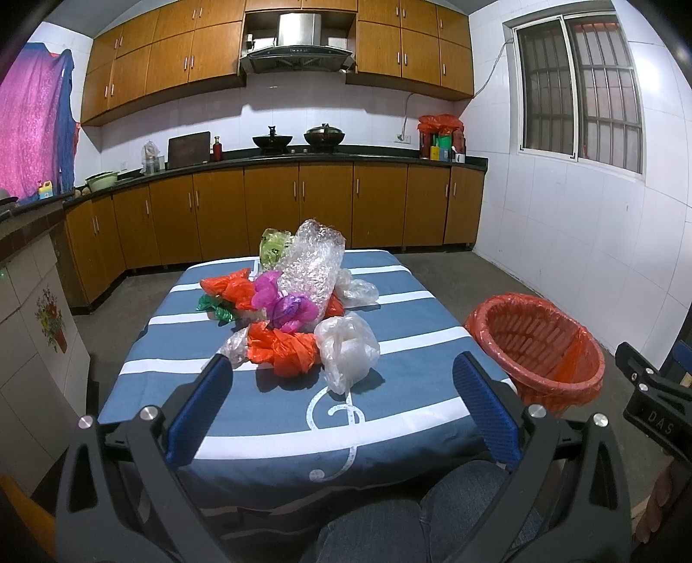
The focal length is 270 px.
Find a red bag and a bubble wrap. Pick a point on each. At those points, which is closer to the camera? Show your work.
Red bag: pixel (292, 354), depth ≈ 28.0 cm
Bubble wrap: pixel (311, 263), depth ≈ 42.7 cm
Depths: 28.0 < 42.7
Closer: red bag
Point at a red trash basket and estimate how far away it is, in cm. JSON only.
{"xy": [553, 362], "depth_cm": 42.9}
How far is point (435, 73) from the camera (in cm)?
161.2
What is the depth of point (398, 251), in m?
2.122
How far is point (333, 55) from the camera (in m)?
1.423
